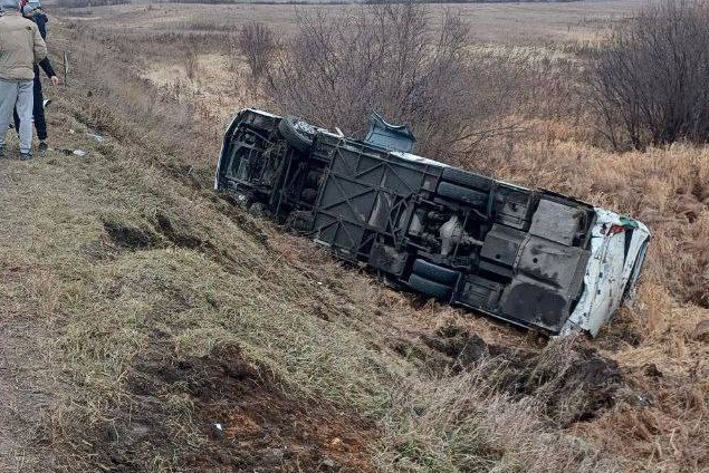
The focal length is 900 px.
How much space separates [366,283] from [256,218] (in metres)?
2.08

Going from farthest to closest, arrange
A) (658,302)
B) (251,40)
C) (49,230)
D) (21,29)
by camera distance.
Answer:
(251,40) → (658,302) → (21,29) → (49,230)

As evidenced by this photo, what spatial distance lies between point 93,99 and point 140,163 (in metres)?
6.66

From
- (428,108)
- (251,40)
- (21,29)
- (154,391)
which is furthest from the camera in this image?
(251,40)

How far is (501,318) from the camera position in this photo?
10140 millimetres

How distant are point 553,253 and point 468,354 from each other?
1604 mm

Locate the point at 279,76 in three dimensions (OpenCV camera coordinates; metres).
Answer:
(-1.60, -3.37, 19.20)

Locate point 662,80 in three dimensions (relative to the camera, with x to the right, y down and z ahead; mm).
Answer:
(6876, -3456, 21001)

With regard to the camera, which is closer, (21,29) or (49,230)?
(49,230)

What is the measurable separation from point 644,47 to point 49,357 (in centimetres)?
1890

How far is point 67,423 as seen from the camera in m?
4.47

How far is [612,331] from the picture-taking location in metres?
10.6

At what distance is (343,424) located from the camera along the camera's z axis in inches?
214

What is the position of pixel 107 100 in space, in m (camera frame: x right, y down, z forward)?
(-5.13, -2.81, 18.58)

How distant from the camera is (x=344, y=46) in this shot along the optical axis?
57.2 ft

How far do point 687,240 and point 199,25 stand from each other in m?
51.8

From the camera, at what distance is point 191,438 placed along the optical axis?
4.72 m

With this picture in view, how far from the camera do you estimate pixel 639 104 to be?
70.3ft

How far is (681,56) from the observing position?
817 inches

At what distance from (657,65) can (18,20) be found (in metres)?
15.5

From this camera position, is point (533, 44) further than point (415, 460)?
Yes

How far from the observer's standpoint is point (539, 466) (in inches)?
210

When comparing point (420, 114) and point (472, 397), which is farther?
point (420, 114)
